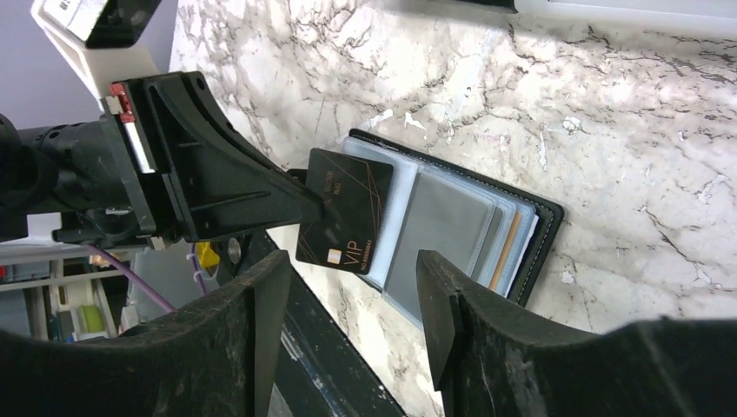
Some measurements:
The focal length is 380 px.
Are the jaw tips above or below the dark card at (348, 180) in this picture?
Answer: Below.
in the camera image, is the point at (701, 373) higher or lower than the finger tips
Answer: Lower.
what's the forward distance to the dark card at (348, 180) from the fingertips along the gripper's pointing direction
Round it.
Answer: Approx. 9cm.
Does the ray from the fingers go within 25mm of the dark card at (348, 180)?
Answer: No.
